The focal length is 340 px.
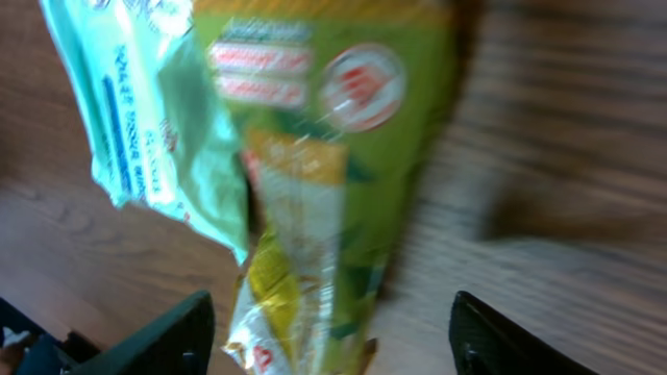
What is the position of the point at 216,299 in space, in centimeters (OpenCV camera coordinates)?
(-6.8, 6.8, 20.1)

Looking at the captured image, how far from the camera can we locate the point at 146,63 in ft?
0.331

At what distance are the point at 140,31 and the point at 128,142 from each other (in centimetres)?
4.2

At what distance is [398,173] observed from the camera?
0.072 meters

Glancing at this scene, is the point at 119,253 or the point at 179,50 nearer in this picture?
the point at 179,50

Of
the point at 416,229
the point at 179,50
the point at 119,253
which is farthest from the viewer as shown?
the point at 119,253

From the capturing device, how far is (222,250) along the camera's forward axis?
0.177 meters

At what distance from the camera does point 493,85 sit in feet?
0.294

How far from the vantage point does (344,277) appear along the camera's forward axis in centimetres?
7.8

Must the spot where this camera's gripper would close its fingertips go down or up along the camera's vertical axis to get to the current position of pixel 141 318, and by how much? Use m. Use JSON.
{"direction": "down", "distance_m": 0.071}

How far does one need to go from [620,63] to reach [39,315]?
22.66 inches

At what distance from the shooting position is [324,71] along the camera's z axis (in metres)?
0.064

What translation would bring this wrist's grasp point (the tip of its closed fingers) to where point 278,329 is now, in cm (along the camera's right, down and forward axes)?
(-1.5, 0.7, 0.2)

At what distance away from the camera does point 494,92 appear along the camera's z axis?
9.0 cm

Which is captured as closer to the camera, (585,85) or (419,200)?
(585,85)

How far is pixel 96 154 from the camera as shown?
0.134 meters

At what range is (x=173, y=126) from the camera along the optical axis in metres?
0.110

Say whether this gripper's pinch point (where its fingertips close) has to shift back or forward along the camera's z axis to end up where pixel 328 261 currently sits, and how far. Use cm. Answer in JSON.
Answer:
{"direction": "back", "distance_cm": 1.8}

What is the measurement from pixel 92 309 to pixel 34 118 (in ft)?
0.637

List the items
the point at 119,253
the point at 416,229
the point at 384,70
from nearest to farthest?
the point at 384,70
the point at 416,229
the point at 119,253

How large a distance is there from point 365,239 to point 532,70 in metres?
0.060

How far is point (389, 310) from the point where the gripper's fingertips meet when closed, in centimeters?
5.4

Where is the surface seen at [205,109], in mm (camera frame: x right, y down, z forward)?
(-41, -25, 111)

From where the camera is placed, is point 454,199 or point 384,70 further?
point 454,199

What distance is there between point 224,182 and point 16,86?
184 millimetres

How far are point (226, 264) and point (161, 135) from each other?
0.293 ft

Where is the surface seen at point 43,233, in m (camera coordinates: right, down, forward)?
(-0.251, 0.042, 0.293)
